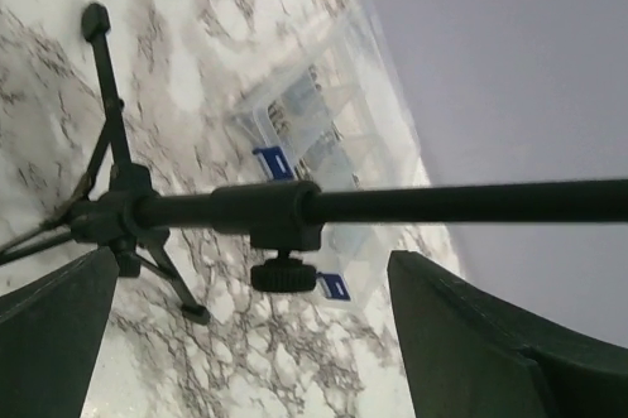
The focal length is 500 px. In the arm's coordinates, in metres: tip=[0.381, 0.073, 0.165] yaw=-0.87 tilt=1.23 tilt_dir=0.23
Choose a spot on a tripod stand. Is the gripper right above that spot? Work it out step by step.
Tripod stand: at (282, 215)
Going straight down, the gripper lands at: (28, 263)
Offset right in the image ≈ 0.006 m
Offset up in the image ≈ 0.015 m
Image right, in the arm's axes = (cos(yaw), sin(yaw)) = (cos(-0.87), sin(-0.87)) = (0.645, -0.764)
Image up, in the arm's axes = (-sin(yaw), cos(yaw)) = (0.764, 0.645)
Move = offset right × image right + offset up × image up = 0.006 × (0.645, -0.764) + 0.015 × (0.764, 0.645) = (0.015, 0.005) m
Goal = tip + move = (0.381, 0.073) + (0.015, 0.005) = (0.396, 0.078) m
Distance to move = √(0.015² + 0.005²) = 0.016 m
Lined up (within 0.02 m)? 0.016 < 0.02, so yes
